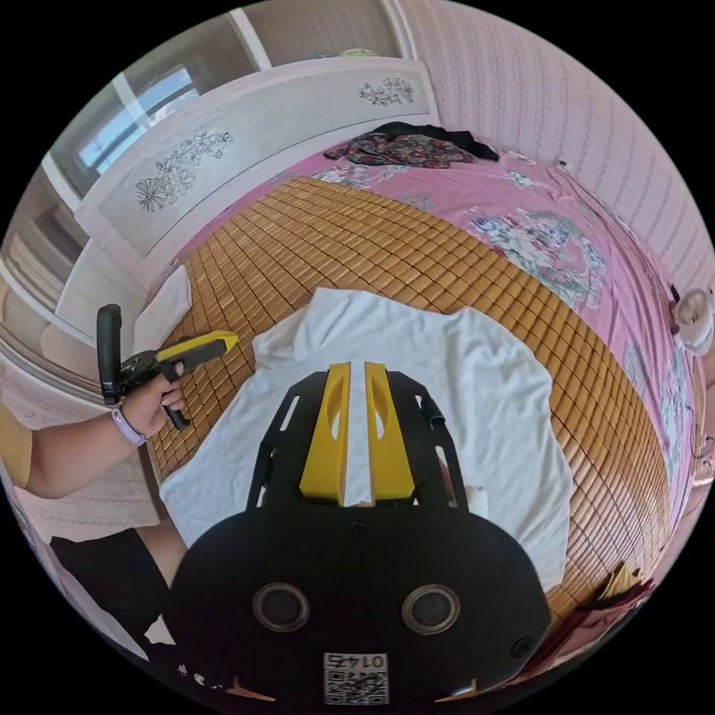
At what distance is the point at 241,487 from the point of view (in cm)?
23.5

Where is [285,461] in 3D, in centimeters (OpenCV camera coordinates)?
(-2.5, 3.3, 6.5)

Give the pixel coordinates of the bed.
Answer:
(611, 246)

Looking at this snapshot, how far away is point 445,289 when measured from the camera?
0.943ft

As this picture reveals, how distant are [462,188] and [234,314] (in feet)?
2.027

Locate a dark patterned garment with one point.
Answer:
[410,149]

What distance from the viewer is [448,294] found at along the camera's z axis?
0.283 meters

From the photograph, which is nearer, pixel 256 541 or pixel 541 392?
pixel 256 541

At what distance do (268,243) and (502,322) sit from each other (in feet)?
1.611

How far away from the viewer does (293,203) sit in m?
0.464

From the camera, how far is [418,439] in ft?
0.239

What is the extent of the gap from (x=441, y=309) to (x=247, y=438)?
327mm

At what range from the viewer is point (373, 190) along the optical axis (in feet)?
1.396

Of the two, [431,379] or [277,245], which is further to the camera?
[277,245]

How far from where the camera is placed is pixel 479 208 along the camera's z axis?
0.349 metres

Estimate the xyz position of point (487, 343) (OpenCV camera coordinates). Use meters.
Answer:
(0.171, -0.029, 0.247)

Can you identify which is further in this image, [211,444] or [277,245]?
[277,245]

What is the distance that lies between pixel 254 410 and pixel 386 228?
398mm

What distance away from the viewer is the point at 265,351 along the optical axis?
11.95 inches
